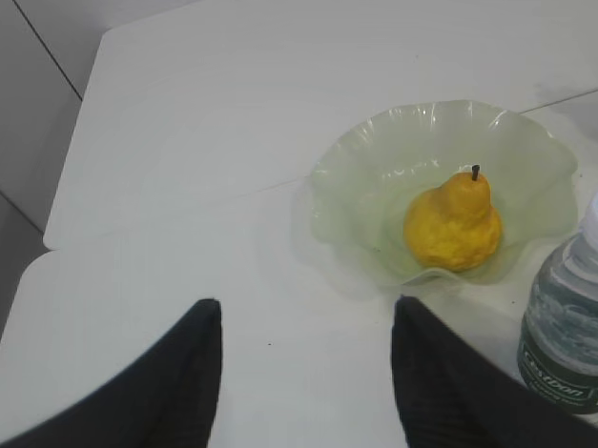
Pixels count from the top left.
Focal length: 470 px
The camera depth at the yellow-orange pear at x=454, y=226 is 35.1 cm.
The image puts point x=161, y=51 at a depth of 80.9 cm.
A string stretched from the yellow-orange pear at x=454, y=226 to point x=124, y=274 would measure 32.6 cm.
Looking through the camera, point x=570, y=182 is about 36.8 cm away.
Point x=326, y=119 is at a depth of 57.6 cm.
The camera depth at point x=124, y=274 is 48.3 cm.
Looking through the camera, point x=575, y=202 is about 35.6 cm away.
Point x=546, y=303 is at a depth of 24.5 cm.
